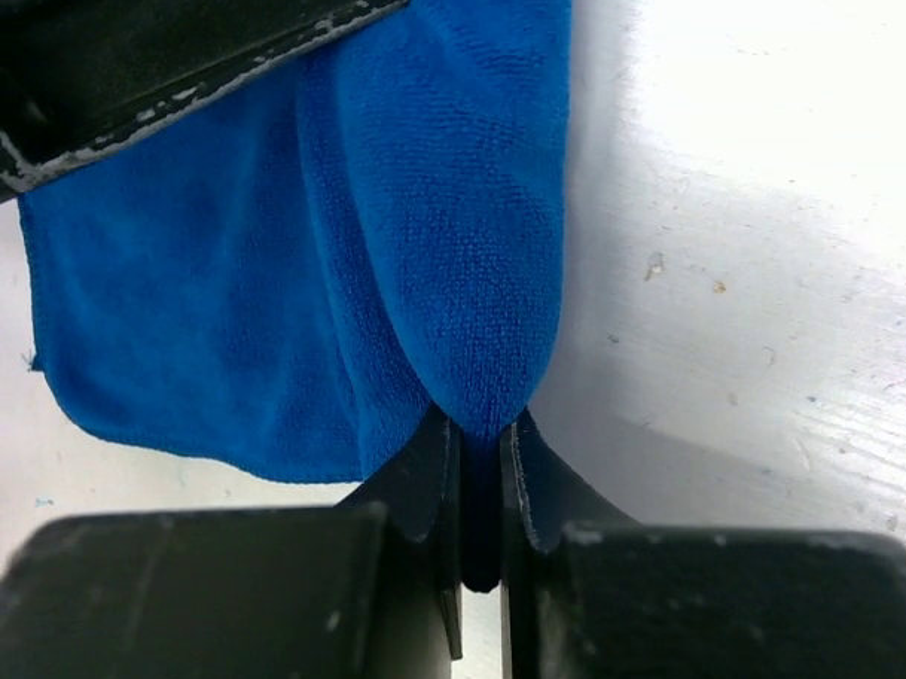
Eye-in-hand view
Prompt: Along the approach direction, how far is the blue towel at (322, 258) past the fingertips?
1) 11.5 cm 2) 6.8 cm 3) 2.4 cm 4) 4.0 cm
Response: 3) 2.4 cm

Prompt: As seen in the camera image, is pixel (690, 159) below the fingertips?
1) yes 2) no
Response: 2) no

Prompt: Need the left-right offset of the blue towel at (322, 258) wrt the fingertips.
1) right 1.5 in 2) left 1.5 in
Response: 2) left 1.5 in

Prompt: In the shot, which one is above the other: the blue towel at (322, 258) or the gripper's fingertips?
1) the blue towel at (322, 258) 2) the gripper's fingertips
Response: 1) the blue towel at (322, 258)

